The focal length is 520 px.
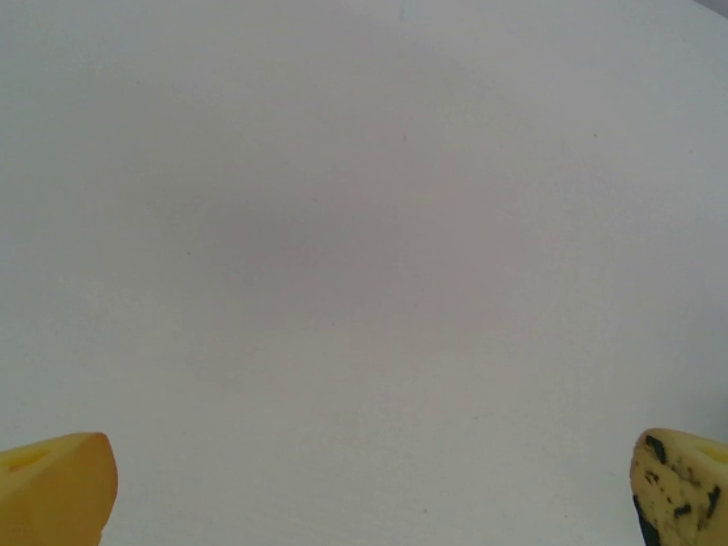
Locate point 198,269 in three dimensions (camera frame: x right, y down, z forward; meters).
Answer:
(-0.074, -0.002, 0.231)

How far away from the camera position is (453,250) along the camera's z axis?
0.269 m

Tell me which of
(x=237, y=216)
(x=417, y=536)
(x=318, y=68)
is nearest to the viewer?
(x=417, y=536)

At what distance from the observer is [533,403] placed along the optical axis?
25.5 cm

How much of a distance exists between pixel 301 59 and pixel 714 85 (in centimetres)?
30.6

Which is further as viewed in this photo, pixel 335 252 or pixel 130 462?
pixel 335 252

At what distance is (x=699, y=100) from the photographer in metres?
0.361

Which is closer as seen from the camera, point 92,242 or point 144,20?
point 92,242

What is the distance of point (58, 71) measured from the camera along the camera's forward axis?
241mm

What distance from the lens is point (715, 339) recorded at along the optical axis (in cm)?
29.9

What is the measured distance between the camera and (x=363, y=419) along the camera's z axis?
0.230 m

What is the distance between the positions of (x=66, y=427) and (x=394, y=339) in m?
0.141

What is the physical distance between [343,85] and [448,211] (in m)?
0.090

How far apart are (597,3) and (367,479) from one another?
0.357 metres

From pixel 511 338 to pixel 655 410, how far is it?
0.091 m

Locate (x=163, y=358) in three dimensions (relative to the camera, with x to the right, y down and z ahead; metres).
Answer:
(-0.084, 0.036, 0.216)

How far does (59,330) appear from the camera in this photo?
0.208m

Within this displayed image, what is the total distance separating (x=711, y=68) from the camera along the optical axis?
0.375 m

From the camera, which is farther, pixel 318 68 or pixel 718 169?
pixel 718 169

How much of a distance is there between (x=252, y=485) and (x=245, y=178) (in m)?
0.139

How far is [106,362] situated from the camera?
209 millimetres

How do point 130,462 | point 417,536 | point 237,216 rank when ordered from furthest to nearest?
point 237,216, point 417,536, point 130,462

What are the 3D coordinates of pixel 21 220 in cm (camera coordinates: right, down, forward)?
(-14.6, -2.2, 21.7)
